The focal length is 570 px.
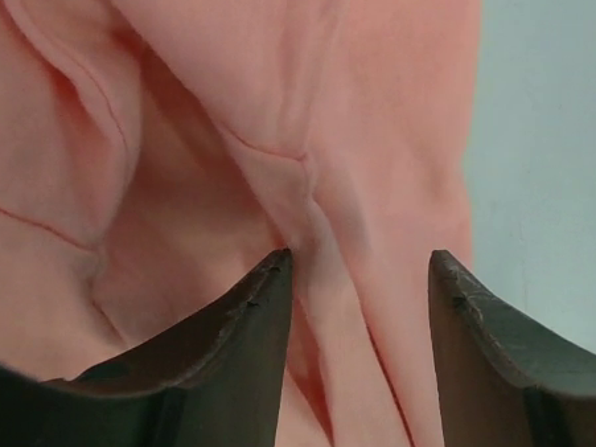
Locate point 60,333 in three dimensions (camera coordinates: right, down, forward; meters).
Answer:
(-0.049, 0.023, 0.126)

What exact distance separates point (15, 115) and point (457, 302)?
8.7 centimetres

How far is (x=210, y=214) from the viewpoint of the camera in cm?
15.4

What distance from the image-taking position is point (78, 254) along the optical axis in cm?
11.5

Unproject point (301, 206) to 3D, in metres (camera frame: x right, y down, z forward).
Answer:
(0.002, -0.005, 0.156)

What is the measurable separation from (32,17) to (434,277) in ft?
0.321

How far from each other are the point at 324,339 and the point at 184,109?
0.275ft

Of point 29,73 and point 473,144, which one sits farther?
point 473,144

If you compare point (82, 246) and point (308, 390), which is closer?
point (82, 246)

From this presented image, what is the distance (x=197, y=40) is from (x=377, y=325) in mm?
111

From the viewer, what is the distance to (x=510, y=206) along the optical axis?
230 mm

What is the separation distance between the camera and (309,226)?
16.1 cm

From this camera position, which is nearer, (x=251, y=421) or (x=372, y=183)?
(x=251, y=421)

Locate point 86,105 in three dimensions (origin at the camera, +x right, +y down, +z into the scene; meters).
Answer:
(-0.040, -0.023, 0.113)

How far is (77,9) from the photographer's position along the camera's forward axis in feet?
0.372

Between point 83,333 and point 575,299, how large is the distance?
0.248 metres

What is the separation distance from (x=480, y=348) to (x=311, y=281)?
0.090 m

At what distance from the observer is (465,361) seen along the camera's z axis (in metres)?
0.095

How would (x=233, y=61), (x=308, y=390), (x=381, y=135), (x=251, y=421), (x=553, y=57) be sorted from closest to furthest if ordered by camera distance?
1. (x=251, y=421)
2. (x=233, y=61)
3. (x=381, y=135)
4. (x=308, y=390)
5. (x=553, y=57)

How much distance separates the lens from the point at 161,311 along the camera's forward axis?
152 mm

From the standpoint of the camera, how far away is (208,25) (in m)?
0.117

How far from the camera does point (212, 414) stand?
77 mm

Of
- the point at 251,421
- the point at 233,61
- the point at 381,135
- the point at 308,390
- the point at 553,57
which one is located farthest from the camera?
the point at 553,57
